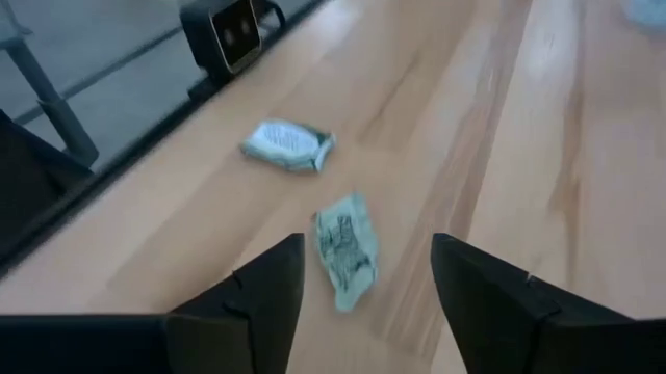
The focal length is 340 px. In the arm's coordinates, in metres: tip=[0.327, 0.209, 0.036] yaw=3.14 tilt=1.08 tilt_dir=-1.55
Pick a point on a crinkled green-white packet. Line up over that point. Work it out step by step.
Crinkled green-white packet: at (346, 239)
Going straight down, the gripper lands at: (363, 303)
Gap right in the picture: about -0.006 m
Gap up in the picture: about 0.027 m
Picture right, in the arm's axes = (cos(yaw), sin(yaw)) = (cos(3.14), sin(3.14)) = (-1.000, 0.002)
Picture up, in the arm's axes = (-sin(yaw), cos(yaw)) = (-0.002, -1.000)
Move = gap right * picture right + gap up * picture up = -0.006 * (-1.000, 0.002) + 0.027 * (-0.002, -1.000) = (0.006, -0.027) m
Goal = tip + move = (0.327, 0.209) + (0.006, -0.027) = (0.333, 0.182) m
Length of the move = sqrt(0.006^2 + (-0.027)^2) = 0.028 m
Lined up before moving (within 0.02 m)? 0.028 >= 0.02, so no
